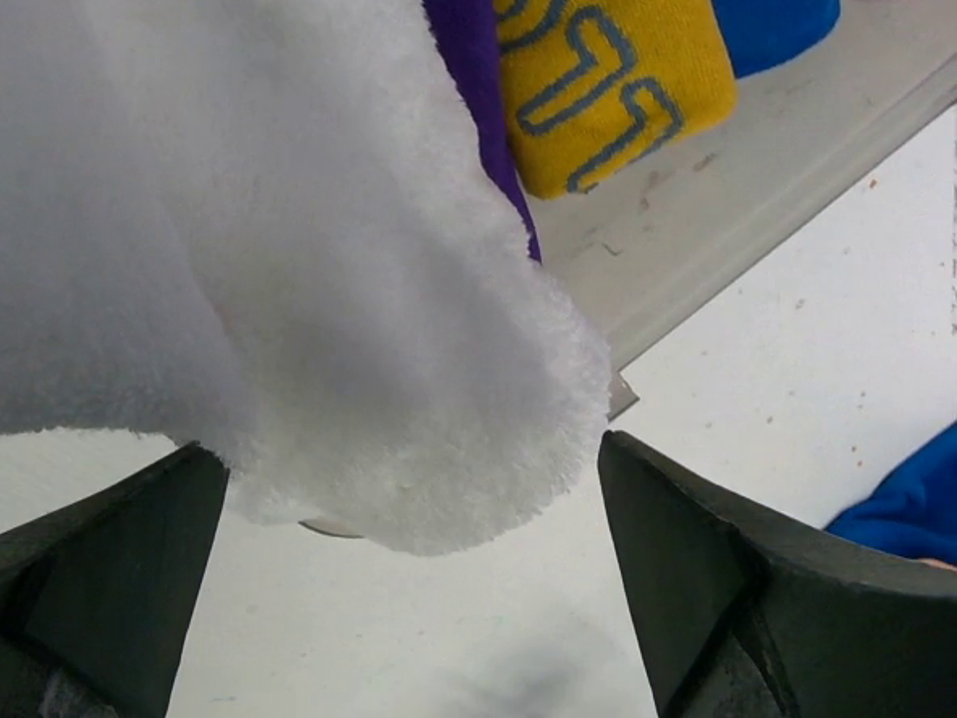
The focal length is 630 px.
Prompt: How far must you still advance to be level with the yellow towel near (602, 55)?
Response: Approx. 13.3cm

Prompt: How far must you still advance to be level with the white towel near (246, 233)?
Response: Approx. 2.3cm

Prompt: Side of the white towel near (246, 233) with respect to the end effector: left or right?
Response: Left

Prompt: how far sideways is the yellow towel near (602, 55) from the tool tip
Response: Right by 6.1cm

